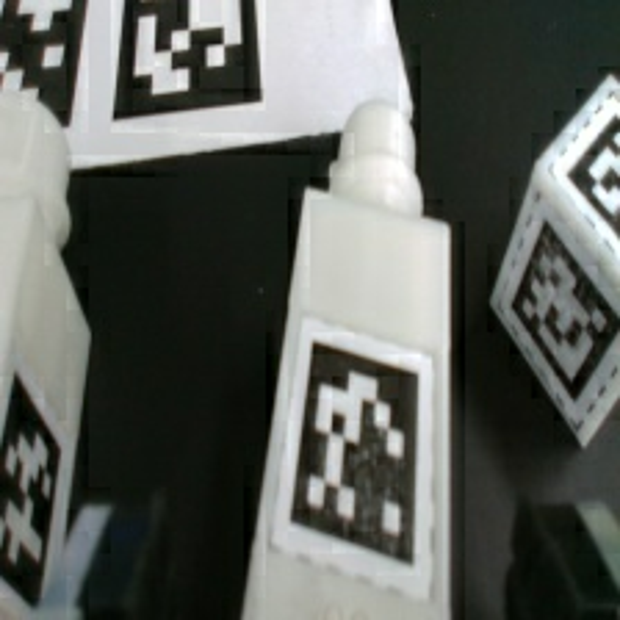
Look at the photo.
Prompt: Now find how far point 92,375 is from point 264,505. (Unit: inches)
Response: 2.5

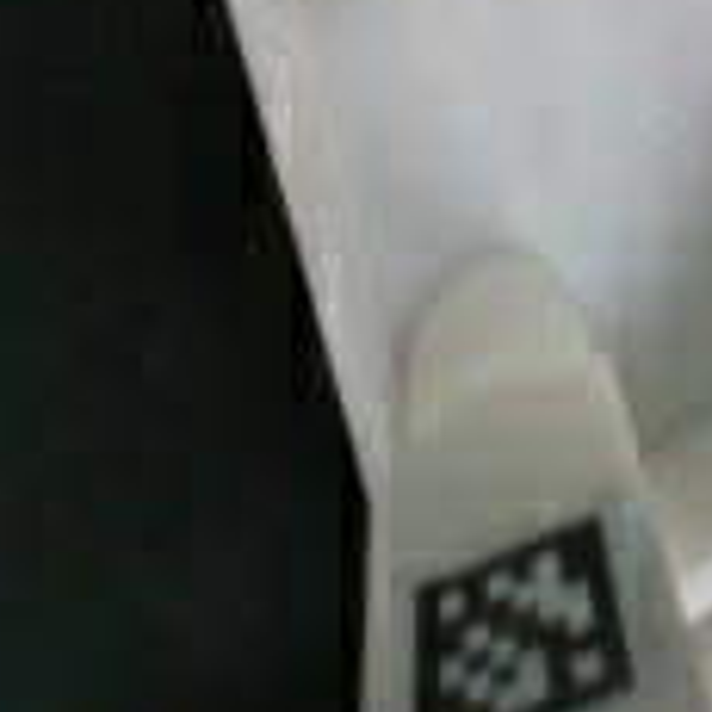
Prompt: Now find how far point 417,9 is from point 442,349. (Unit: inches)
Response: 1.1

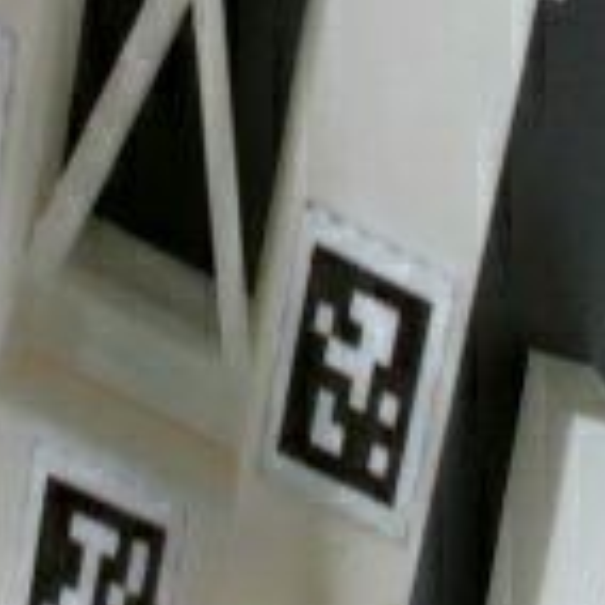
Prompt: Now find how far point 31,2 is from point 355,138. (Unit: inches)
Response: 2.6

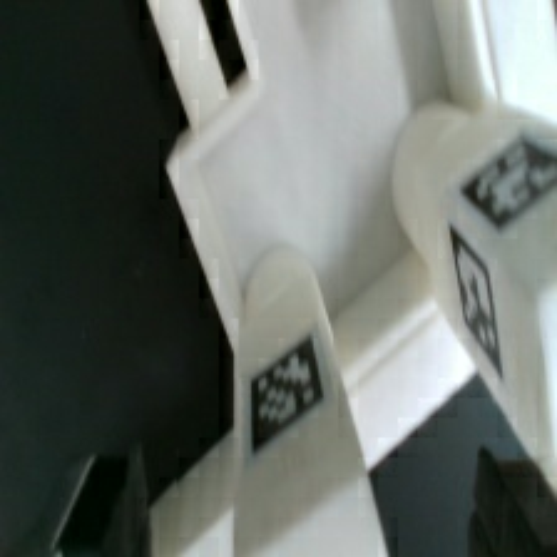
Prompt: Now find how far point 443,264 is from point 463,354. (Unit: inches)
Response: 1.3

